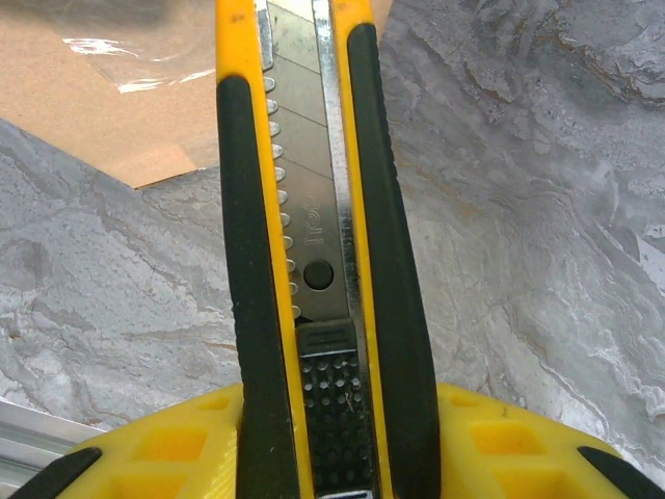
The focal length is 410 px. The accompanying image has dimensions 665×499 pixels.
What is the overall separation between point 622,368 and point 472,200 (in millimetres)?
147

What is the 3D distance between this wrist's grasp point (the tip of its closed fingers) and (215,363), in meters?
0.161

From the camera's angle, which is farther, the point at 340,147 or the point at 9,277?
the point at 9,277

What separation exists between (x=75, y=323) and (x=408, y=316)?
0.224 meters

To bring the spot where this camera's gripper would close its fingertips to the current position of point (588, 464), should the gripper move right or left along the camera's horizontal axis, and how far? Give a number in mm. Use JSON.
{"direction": "right", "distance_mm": 39}

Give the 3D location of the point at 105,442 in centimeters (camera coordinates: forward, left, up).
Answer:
(6.8, 3.9, -3.3)

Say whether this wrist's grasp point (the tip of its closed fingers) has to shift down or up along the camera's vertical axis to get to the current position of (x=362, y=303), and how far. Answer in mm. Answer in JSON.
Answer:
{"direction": "up", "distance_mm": 25}

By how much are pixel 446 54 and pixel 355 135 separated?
22.3 cm

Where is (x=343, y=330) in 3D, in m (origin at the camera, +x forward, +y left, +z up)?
(0.078, -0.002, -0.015)

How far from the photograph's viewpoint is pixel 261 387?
0.074m

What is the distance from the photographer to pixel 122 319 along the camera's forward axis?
0.758 ft

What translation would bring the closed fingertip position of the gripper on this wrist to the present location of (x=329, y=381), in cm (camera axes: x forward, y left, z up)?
(-1.6, 0.2, 1.0)

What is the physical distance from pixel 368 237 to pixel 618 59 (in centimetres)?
30.2

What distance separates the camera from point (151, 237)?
23.6 centimetres

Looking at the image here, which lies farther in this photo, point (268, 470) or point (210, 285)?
point (210, 285)

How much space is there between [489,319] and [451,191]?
8.4 centimetres

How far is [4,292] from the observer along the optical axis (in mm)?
226

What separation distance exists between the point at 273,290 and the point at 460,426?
0.042m

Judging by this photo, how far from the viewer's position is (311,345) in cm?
7.7

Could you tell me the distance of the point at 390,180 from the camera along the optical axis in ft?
0.252

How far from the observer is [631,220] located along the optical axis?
0.268 metres

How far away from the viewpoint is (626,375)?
0.260 metres

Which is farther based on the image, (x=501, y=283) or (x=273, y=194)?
(x=501, y=283)

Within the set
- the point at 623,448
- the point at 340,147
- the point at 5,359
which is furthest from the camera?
the point at 623,448

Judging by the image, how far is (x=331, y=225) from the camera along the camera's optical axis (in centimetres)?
8.1

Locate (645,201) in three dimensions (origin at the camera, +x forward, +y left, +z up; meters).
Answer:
(0.270, -0.210, 0.033)

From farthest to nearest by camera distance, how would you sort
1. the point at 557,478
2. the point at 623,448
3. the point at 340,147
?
the point at 623,448, the point at 340,147, the point at 557,478
